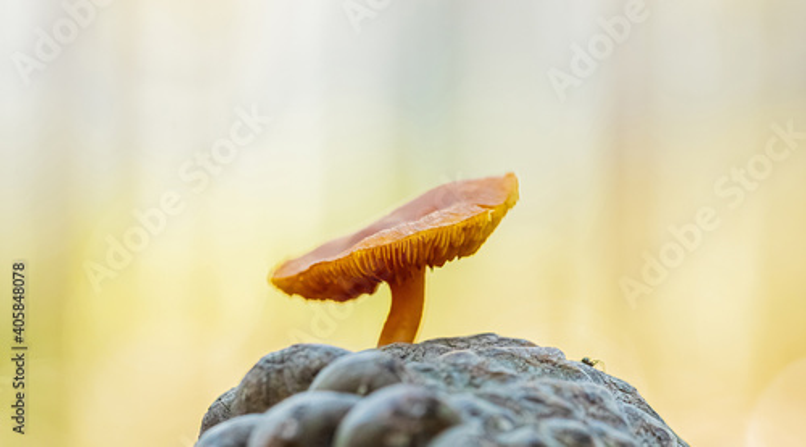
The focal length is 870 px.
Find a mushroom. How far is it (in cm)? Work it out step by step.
Pixel: (403, 250)
Edge pixels: (287, 292), (516, 192)
Size in the image = √((516 - 287)² + (292 - 192)²) = 250 px
Real size ≈ 3.0 cm
Distance from the camera = focal length · real size / size in the image = 870 · 3.0 / 250 = 10.4 cm
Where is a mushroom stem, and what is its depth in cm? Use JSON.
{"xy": [405, 309], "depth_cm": 10.8}
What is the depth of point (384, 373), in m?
0.07
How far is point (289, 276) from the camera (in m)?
0.11
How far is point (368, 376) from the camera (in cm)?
6.5
